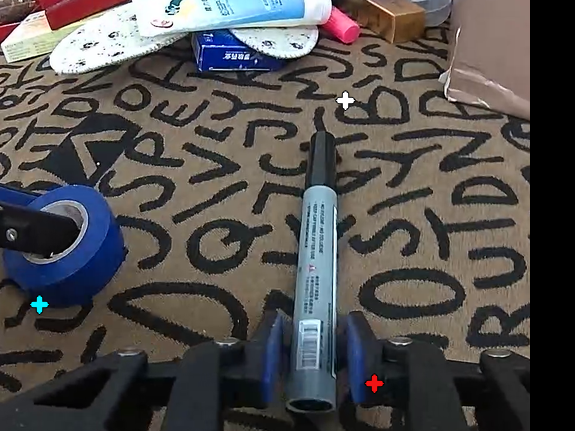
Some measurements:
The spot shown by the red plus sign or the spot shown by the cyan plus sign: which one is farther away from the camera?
The spot shown by the cyan plus sign.
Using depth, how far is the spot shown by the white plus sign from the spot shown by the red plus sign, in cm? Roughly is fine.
21 centimetres.
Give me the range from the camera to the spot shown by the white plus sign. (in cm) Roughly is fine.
27 centimetres.
